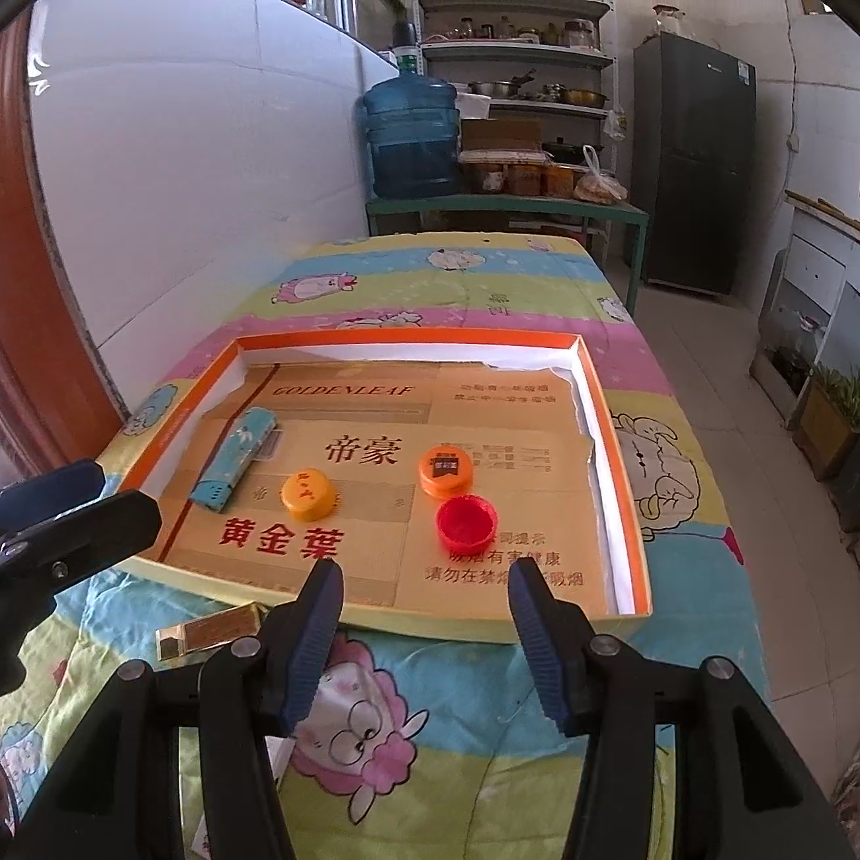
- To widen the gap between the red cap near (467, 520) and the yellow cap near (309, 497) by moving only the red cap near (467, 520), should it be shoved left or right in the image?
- right
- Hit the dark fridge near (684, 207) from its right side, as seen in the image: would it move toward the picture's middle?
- yes
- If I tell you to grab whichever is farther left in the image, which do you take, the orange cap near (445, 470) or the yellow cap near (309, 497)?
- the yellow cap
